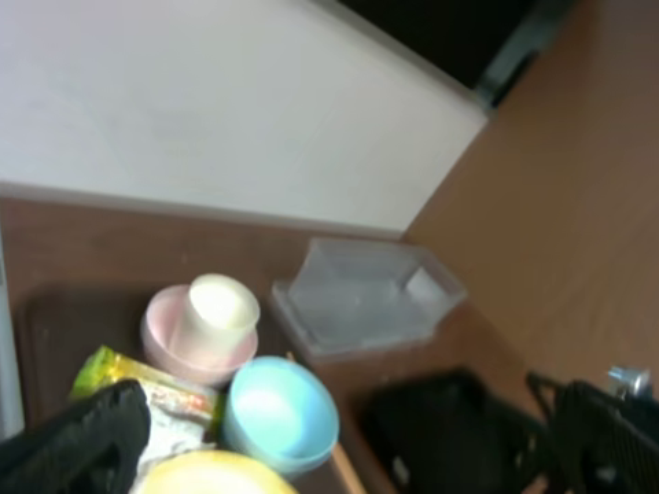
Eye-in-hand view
point <368, 431> camera distance (m):
0.547
point <146, 384> camera range (m):
0.420
distance from camera to point <582, 316> (m):
0.892
line length point <11, 172> to point <582, 316> (m):
0.996
depth to point <11, 172> (m):
0.550
